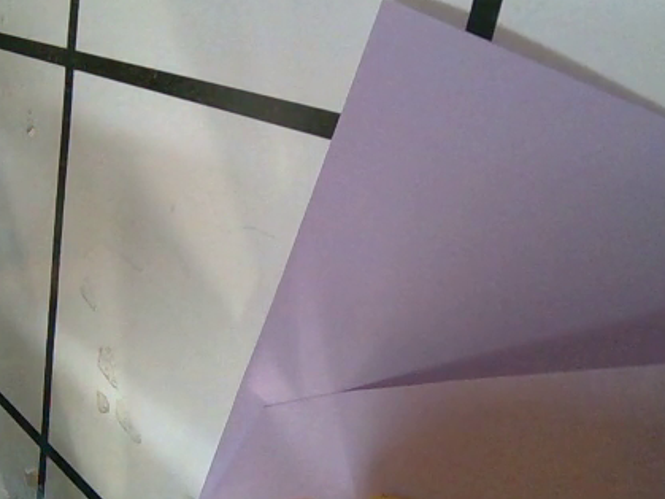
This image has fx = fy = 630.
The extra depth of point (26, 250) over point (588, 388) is 9.3 centimetres.
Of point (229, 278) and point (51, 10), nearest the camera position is point (229, 278).
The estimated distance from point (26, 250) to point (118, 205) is 4.7 centimetres.
